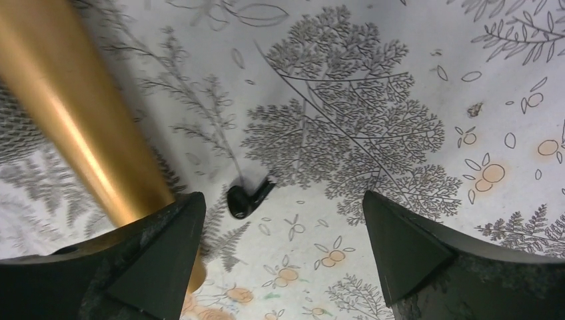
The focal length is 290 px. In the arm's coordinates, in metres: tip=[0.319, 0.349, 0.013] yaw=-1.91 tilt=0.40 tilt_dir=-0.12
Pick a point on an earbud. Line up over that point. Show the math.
Earbud: pixel (244, 203)
Spot straight below the gripper: (285, 188)
Error right in the image ≈ -0.022 m
Error up in the image ≈ -0.007 m
Image right, in the arm's axes = (cos(yaw), sin(yaw)) = (cos(-1.91), sin(-1.91)) = (-0.333, -0.943)
Image up, in the arm's axes = (-sin(yaw), cos(yaw)) = (0.943, -0.333)
Move = error right × image right + error up × image up = -0.022 × (-0.333, -0.943) + (-0.007) × (0.943, -0.333) = (0.001, 0.023) m
Goal = tip + move = (0.319, 0.349) + (0.001, 0.023) = (0.320, 0.372) m
Length of the move = √(0.001² + 0.023²) = 0.023 m
Lined up before the move (within 0.02 m)? 0.023 ≥ 0.02, so no
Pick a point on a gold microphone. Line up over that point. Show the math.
Gold microphone: pixel (53, 73)
Spot straight below the gripper: (285, 188)
Error right in the image ≈ -0.084 m
Error up in the image ≈ 0.067 m
Image right, in the arm's axes = (cos(yaw), sin(yaw)) = (cos(-1.91), sin(-1.91)) = (-0.333, -0.943)
Image up, in the arm's axes = (-sin(yaw), cos(yaw)) = (0.943, -0.333)
Move = error right × image right + error up × image up = -0.084 × (-0.333, -0.943) + 0.067 × (0.943, -0.333) = (0.091, 0.057) m
Goal = tip + move = (0.319, 0.349) + (0.091, 0.057) = (0.410, 0.406) m
Length of the move = √(0.091² + 0.057²) = 0.107 m
Lined up before the move (within 0.02 m)? 0.107 ≥ 0.02, so no
